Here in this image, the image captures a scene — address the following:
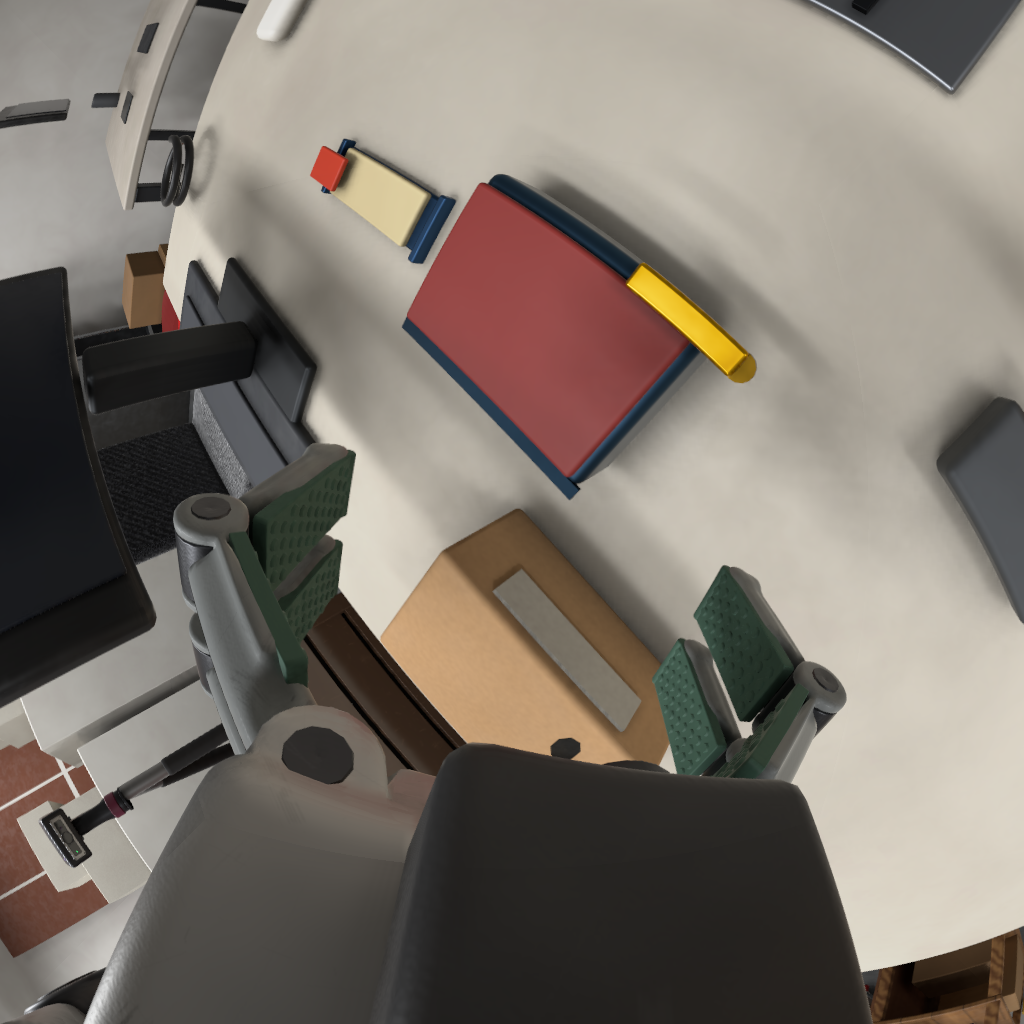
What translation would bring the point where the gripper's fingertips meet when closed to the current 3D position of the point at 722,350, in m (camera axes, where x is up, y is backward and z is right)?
(0.086, -0.026, 0.081)

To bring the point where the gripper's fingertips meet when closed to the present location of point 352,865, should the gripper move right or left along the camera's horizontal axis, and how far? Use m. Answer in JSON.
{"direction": "left", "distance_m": 0.018}

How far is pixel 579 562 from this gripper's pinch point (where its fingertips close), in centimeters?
20.1

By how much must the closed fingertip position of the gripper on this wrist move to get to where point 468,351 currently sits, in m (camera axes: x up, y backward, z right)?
(0.114, -0.116, -0.028)

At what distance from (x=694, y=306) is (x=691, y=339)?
0.014 meters

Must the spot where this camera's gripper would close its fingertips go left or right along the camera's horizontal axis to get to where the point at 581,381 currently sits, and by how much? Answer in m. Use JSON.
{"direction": "right", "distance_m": 0.031}

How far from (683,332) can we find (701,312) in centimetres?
1.2

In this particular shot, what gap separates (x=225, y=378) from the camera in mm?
461

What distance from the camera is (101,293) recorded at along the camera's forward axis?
80.26 inches

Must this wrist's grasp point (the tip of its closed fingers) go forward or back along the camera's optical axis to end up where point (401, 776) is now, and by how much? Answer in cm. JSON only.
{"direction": "back", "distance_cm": 8.7}

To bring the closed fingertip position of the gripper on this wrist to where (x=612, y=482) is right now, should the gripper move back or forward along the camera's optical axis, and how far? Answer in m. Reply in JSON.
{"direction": "forward", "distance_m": 0.159}

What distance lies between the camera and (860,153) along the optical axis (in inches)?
5.31

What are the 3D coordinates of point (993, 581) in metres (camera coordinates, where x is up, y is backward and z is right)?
(-0.041, -0.158, 0.287)

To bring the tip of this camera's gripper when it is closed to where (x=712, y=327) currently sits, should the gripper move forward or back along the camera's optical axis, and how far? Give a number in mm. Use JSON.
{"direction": "forward", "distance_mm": 25}

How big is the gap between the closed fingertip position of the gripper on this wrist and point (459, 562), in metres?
0.146

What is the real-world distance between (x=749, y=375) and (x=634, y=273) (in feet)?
0.211

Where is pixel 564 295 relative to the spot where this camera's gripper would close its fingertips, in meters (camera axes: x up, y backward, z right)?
(0.129, -0.073, 0.023)

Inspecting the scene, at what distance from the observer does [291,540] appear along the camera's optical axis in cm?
9.3

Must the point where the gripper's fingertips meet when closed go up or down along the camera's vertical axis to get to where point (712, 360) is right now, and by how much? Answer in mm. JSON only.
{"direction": "up", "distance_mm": 82}

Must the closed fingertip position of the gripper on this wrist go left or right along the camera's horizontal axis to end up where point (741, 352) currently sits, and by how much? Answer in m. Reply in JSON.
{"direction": "right", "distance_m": 0.088}
